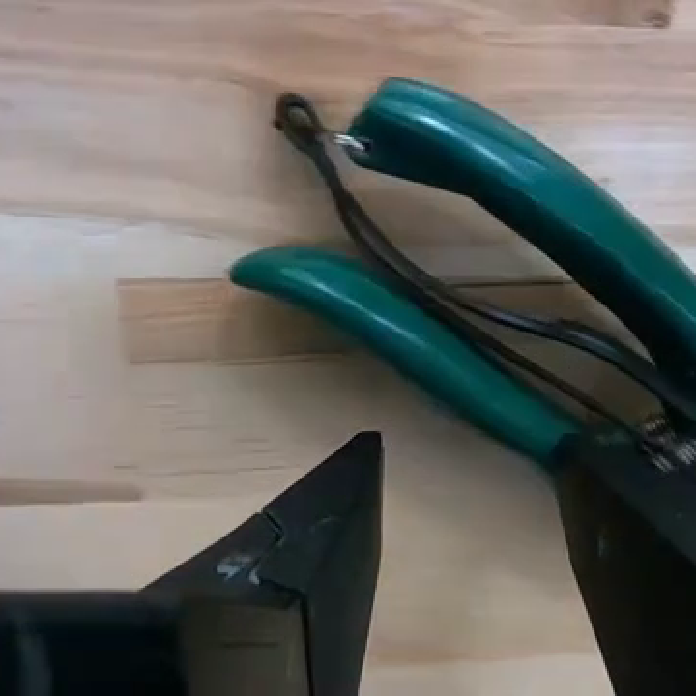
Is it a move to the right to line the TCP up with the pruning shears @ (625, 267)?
yes
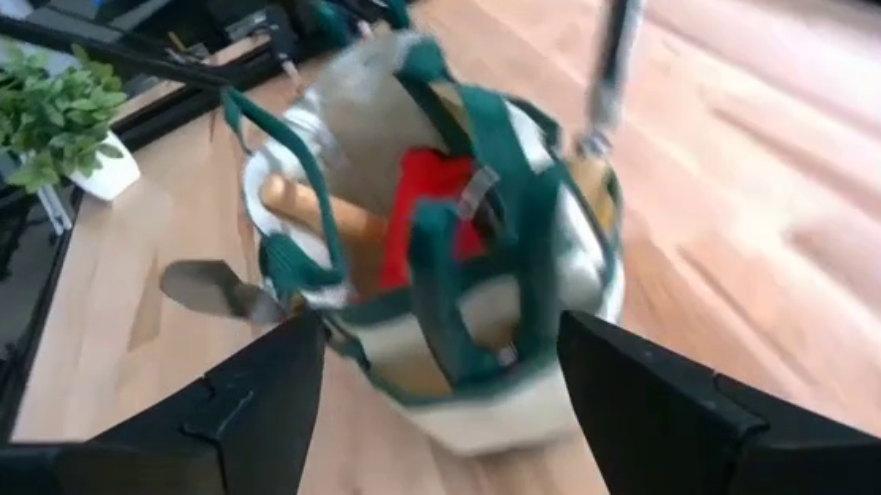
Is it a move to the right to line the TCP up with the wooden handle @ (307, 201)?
no
